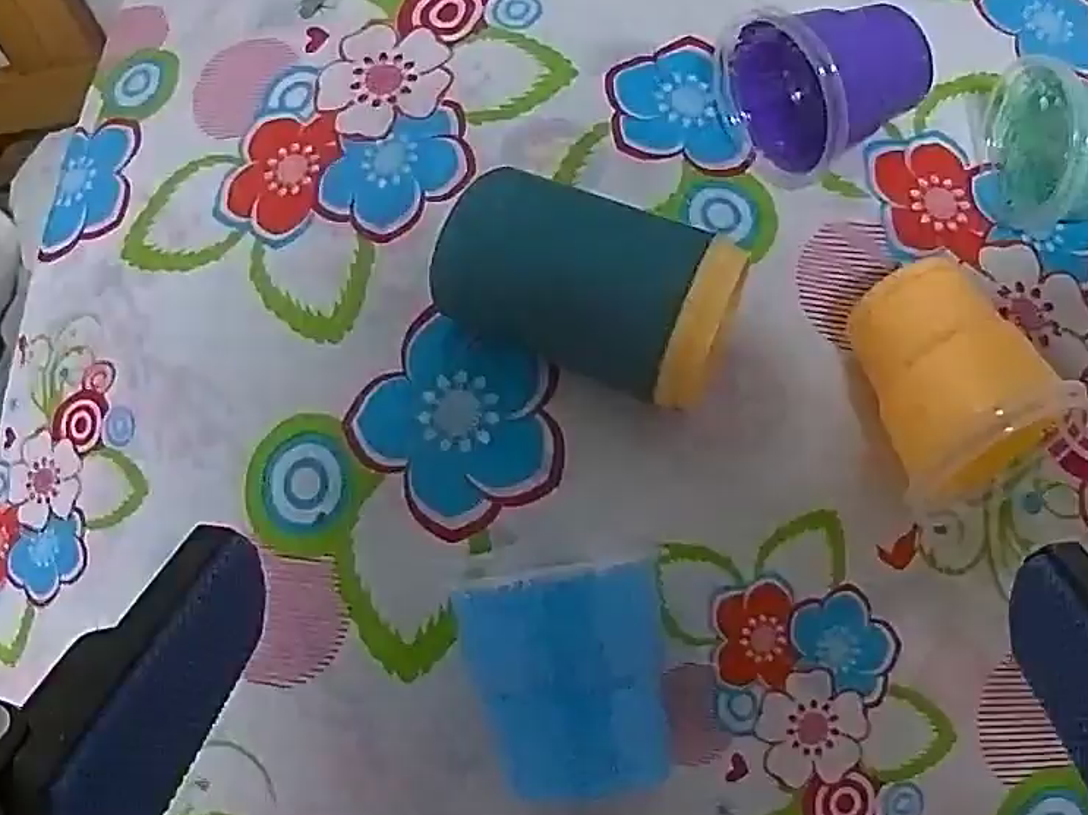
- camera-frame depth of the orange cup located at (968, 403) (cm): 28
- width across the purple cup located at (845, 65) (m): 0.06
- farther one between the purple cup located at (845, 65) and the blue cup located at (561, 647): purple cup
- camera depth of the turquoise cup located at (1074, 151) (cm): 34
